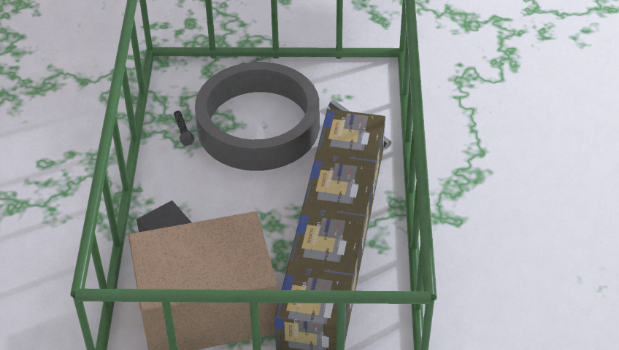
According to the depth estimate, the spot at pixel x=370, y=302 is 662 mm from the camera.
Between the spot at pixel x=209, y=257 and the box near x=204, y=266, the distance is 8 mm.
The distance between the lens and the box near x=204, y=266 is 724 mm.
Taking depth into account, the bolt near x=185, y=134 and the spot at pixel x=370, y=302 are 261 mm apart.
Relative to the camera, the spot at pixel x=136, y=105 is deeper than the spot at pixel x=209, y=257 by 161 mm.
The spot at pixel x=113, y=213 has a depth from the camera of 769 mm.
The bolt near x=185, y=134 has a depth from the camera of 865 mm.
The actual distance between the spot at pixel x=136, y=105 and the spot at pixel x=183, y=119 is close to 40 mm.
